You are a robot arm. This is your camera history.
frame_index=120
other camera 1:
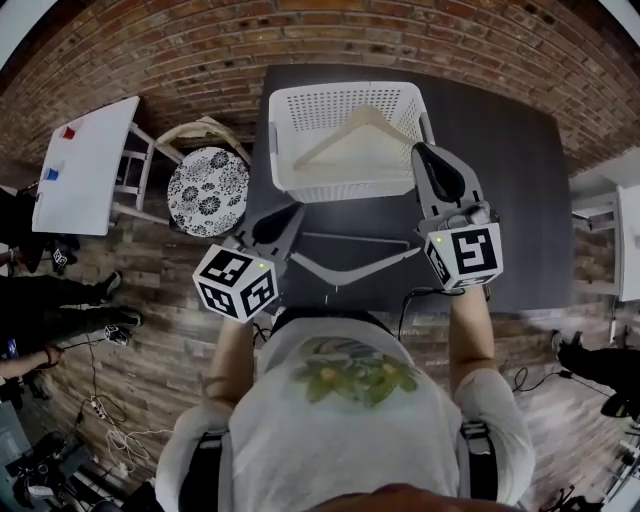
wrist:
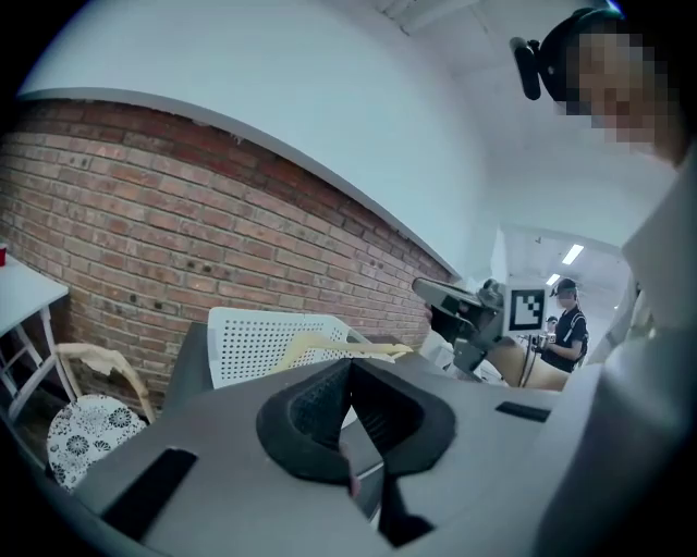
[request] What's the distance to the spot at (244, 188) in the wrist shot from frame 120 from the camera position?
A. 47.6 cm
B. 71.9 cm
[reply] A
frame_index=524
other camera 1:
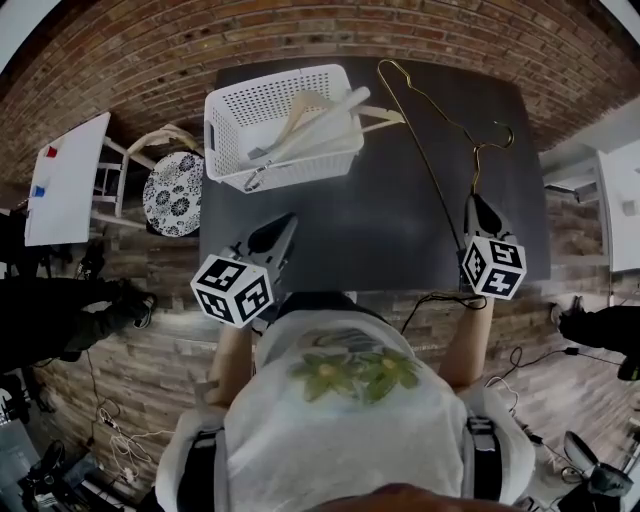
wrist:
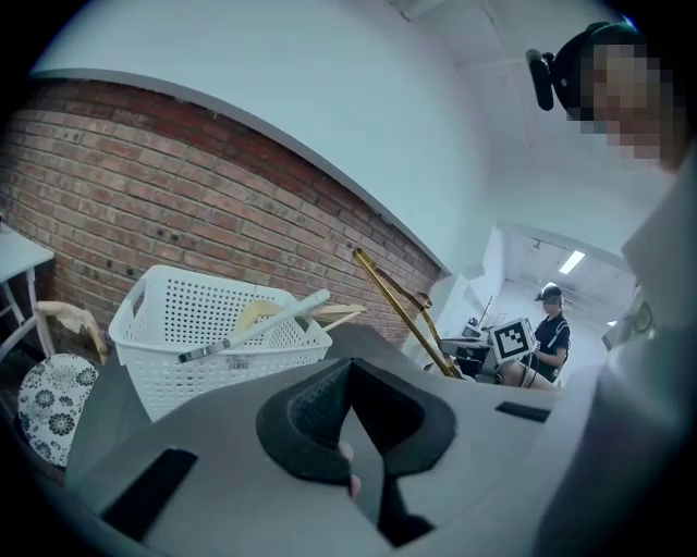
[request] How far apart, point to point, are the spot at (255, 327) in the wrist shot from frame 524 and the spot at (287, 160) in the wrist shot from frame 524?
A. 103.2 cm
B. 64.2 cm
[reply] B
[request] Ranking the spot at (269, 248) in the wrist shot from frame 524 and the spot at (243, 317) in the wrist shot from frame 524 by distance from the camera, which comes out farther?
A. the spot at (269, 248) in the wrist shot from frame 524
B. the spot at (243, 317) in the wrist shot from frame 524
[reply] A
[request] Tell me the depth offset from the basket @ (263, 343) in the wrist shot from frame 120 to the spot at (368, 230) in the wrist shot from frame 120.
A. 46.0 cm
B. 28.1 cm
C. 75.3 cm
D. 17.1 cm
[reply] A
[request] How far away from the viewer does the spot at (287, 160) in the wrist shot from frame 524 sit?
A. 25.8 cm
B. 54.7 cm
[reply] B
